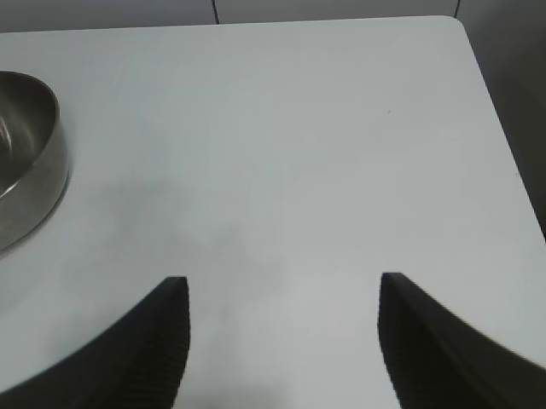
Q1. Is the camera more than 22 cm away from point <304, 392>?
A1. Yes.

Q2. Out of point <445, 59> and point <386, 297>, which one is the farther away?
A2. The farther one is point <445, 59>.

Q3. What's the distance to point <78, 247> from the camera position?
A3. I'd say 39.0 cm.

